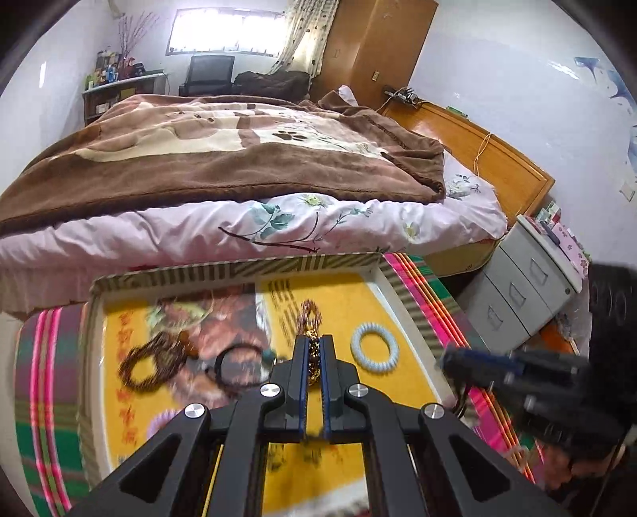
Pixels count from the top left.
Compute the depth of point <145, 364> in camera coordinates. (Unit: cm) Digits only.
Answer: 16.3
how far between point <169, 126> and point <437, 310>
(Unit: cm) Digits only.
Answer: 86.3
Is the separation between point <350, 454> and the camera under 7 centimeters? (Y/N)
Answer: N
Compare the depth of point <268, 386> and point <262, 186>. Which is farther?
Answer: point <262, 186>
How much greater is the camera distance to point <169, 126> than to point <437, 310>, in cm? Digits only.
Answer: 25.9
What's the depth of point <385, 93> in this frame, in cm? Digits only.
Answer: 153.8
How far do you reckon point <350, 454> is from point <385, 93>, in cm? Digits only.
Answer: 223.4
